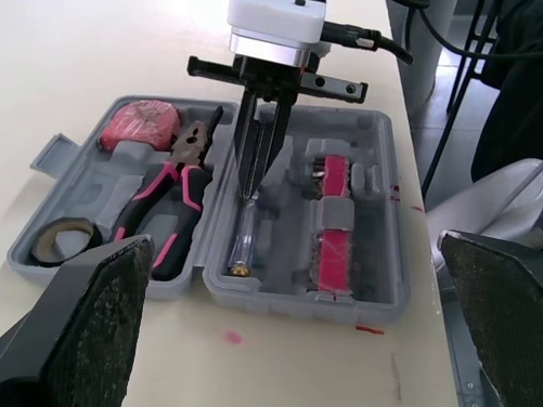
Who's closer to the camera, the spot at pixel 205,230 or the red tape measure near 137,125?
the spot at pixel 205,230

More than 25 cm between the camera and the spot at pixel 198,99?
yes

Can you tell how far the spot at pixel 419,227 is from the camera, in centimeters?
About 29.3 cm.

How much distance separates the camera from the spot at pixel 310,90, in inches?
About 10.2 in.

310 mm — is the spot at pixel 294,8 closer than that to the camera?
yes

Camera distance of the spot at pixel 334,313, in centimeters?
Approximately 23.3 cm.

